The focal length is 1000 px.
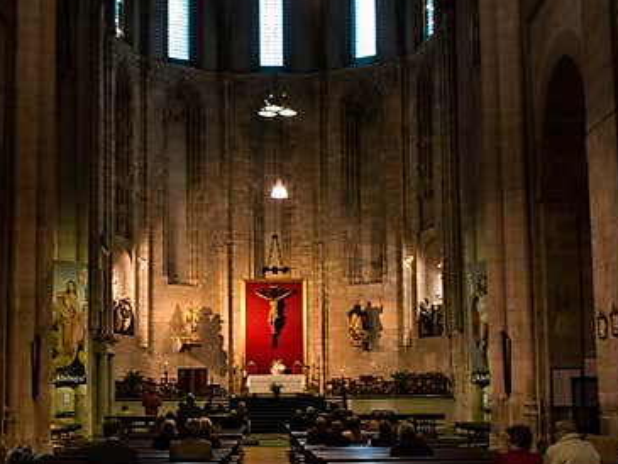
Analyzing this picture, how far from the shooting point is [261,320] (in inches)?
1303

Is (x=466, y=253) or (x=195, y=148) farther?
(x=195, y=148)

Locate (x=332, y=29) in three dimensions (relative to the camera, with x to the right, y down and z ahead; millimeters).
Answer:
(770, -6914, 35481)

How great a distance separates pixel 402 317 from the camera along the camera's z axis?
106 ft

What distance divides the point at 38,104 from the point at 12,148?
1.07 metres

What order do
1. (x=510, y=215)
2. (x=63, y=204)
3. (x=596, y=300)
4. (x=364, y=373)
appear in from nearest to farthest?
(x=596, y=300) < (x=510, y=215) < (x=63, y=204) < (x=364, y=373)

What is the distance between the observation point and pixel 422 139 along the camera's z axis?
32172mm

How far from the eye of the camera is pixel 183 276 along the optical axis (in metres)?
32.9

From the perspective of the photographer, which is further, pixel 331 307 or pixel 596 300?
pixel 331 307

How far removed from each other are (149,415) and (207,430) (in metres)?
9.67

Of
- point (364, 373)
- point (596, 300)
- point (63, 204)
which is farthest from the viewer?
point (364, 373)

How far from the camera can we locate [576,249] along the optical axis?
16.3m

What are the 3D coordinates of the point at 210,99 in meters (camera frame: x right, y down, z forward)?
(-3.38, -4.48, 34.47)

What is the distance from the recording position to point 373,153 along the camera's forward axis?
34.2m

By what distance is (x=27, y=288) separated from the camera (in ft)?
50.7

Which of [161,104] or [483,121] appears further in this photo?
[161,104]

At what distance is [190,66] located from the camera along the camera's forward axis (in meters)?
34.2

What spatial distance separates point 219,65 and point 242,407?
13.7 metres

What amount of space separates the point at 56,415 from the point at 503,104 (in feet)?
33.6

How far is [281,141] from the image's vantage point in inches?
1364

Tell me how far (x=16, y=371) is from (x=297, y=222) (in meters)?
19.7

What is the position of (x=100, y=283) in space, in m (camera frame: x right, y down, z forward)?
(-5.14, 1.27, 24.30)

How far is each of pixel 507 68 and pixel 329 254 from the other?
16927 millimetres
